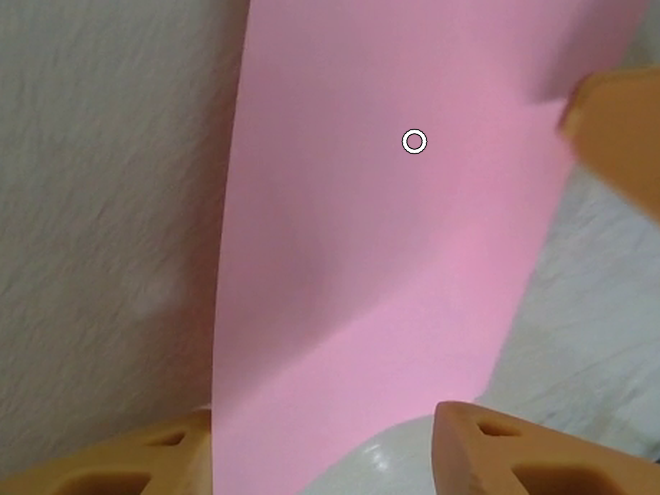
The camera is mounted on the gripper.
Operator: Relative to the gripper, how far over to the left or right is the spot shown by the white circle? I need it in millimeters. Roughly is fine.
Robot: right: 16 millimetres
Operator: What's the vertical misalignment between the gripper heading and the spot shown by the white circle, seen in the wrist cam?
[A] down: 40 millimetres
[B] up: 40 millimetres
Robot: B
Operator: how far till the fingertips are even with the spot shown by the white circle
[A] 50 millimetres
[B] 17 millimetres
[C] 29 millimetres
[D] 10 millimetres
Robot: C
